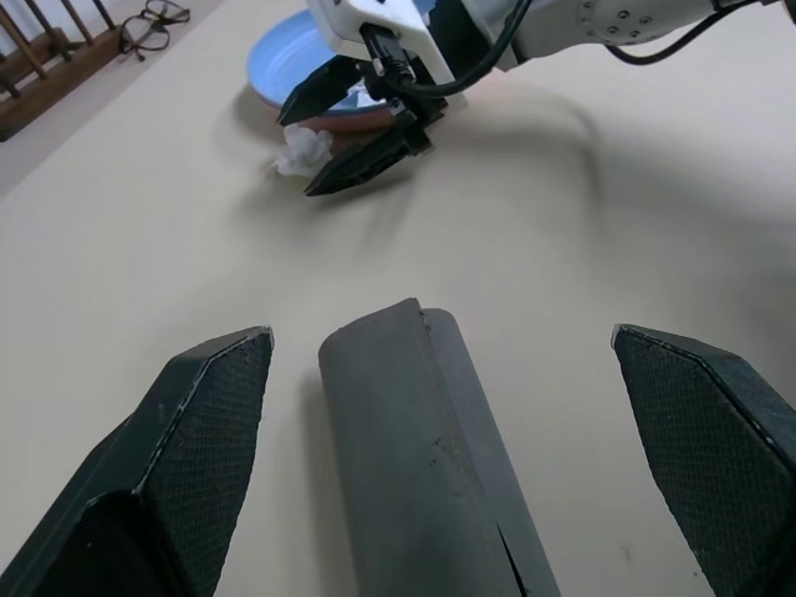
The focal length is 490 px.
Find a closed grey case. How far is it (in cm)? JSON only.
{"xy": [430, 467], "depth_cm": 16.3}
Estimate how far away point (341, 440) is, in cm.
18.1
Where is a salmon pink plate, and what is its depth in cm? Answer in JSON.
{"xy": [355, 120], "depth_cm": 33.3}
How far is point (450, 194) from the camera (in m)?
0.30
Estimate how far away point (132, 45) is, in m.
0.54
